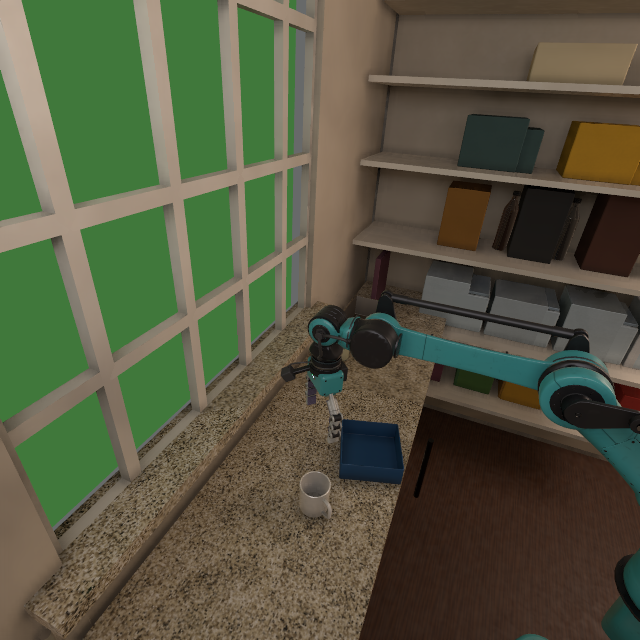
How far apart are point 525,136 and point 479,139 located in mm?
188

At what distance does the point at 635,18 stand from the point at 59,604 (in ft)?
8.83

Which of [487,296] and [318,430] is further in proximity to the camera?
[487,296]

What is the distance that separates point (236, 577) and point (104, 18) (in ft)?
4.05

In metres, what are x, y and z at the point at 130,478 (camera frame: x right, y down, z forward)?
(-0.462, 0.386, 0.958)

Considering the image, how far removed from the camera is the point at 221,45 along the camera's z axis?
0.94m

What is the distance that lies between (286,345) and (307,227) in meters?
0.49

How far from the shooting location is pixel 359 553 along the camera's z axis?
106.1 centimetres

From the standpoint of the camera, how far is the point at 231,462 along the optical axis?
1297 mm

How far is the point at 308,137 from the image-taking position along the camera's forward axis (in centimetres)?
143.8

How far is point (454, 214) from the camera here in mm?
1994

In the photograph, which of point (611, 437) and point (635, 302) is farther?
point (635, 302)

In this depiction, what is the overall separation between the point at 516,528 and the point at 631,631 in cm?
154.3

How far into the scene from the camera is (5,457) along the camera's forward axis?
62.8 cm

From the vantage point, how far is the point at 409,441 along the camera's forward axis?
1419 millimetres

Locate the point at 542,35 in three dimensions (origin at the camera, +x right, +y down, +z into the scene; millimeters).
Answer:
(1002, -1282, 1770)

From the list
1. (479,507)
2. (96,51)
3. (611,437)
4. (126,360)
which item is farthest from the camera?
(479,507)

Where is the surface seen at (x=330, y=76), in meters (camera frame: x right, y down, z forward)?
(0.038, -0.878, 1.417)

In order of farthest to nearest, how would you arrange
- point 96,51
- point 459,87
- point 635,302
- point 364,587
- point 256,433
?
1. point 635,302
2. point 459,87
3. point 256,433
4. point 364,587
5. point 96,51

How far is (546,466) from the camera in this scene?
2.52 meters

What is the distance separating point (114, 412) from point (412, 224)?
1971 millimetres

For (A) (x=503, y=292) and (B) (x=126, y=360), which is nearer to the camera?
(B) (x=126, y=360)

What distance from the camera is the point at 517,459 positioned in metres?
2.56
